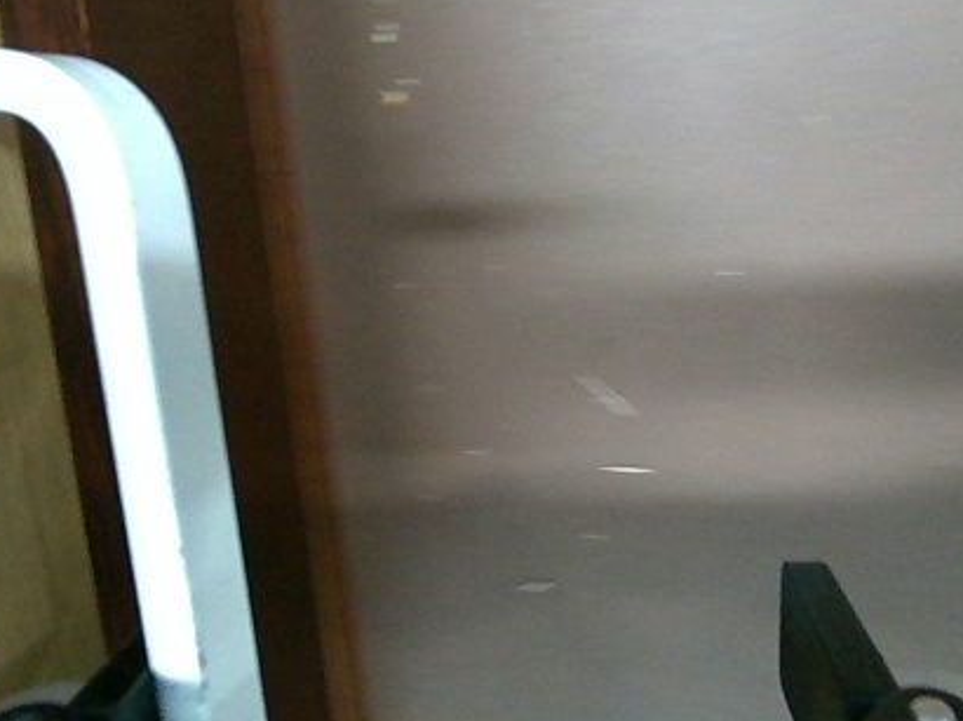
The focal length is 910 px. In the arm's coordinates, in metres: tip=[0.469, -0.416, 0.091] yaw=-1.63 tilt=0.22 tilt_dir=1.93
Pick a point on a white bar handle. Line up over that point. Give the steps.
White bar handle: at (149, 379)
Going straight down, the gripper lands at: (609, 402)
Offset right in the picture ≈ -0.029 m
Offset up in the picture ≈ 0.055 m
Picture right, in the arm's axes = (cos(yaw), sin(yaw)) = (cos(-1.63), sin(-1.63)) = (-0.059, -0.998)
Picture up, in the arm's axes = (-sin(yaw), cos(yaw)) = (0.998, -0.059)
Move = offset right × picture right + offset up × picture up = -0.029 × (-0.059, -0.998) + 0.055 × (0.998, -0.059) = (0.057, 0.026) m
Target = tip + move = (0.469, -0.416) + (0.057, 0.026) = (0.526, -0.390) m
Distance to move = √(0.057² + 0.026²) = 0.063 m
Lined up before the move (within 0.02 m)? 0.063 ≥ 0.02, so no
